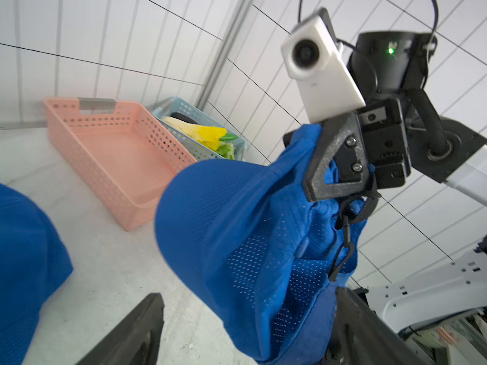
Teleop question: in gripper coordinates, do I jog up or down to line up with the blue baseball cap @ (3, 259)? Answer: down
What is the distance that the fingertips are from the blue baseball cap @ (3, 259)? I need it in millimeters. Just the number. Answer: 285
